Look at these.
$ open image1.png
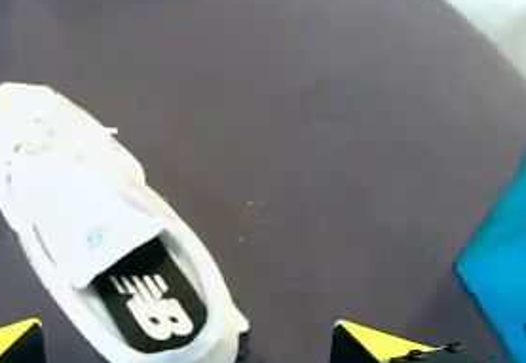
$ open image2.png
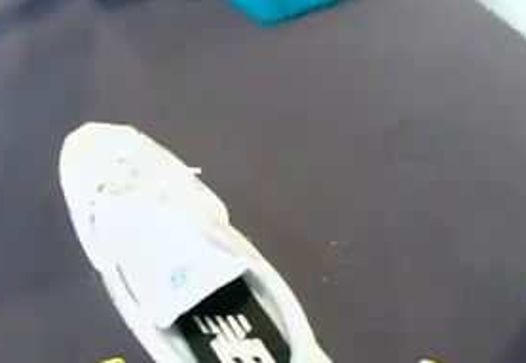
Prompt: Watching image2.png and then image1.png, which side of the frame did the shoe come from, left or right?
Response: Right.

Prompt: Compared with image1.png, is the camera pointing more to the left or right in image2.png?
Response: Left.

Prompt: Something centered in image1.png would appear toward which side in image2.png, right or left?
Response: Right.

